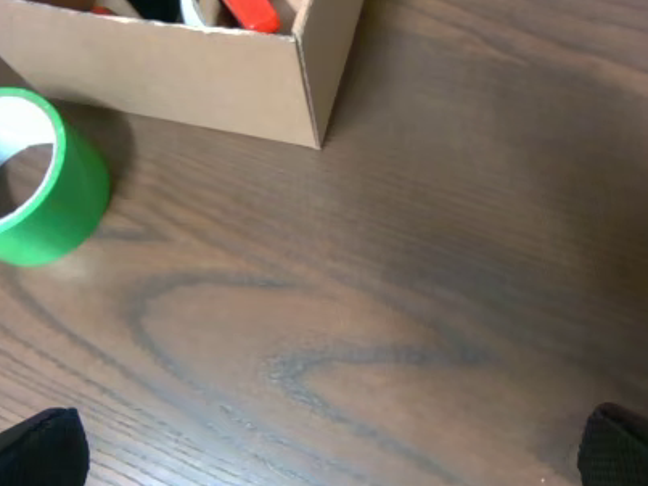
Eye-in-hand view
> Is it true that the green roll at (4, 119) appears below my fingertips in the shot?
no
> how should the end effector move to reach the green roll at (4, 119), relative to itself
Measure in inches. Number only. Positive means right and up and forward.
-7.6, 0.7, 9.2
